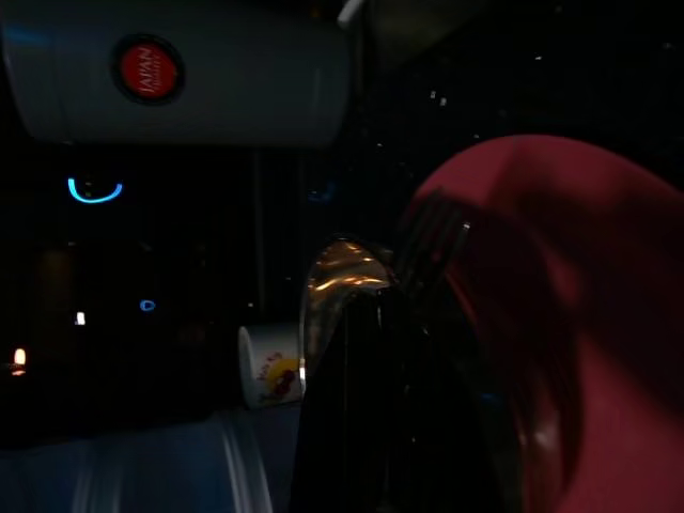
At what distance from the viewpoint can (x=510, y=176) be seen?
181mm

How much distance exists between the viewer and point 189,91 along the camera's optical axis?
1.070 ft

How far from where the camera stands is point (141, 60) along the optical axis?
0.305 metres

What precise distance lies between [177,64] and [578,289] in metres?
0.301

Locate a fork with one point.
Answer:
[428,236]

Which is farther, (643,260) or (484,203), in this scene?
(484,203)

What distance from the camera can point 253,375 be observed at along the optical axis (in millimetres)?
407

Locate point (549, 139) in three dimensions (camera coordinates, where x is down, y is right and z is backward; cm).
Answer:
(-4.2, 7.8, -16.6)

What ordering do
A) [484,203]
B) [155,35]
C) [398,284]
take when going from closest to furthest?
[398,284]
[484,203]
[155,35]

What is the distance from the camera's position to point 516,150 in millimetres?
179

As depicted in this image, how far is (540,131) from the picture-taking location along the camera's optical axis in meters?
0.184

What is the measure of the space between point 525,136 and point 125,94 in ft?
0.894

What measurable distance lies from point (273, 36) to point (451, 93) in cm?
17.8

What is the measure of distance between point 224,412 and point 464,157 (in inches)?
12.23

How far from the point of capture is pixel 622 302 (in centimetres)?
13.9

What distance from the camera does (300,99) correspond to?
1.172 feet

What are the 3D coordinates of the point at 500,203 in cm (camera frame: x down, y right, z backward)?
(-2.0, 6.6, -18.6)

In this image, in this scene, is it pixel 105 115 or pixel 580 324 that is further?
pixel 105 115
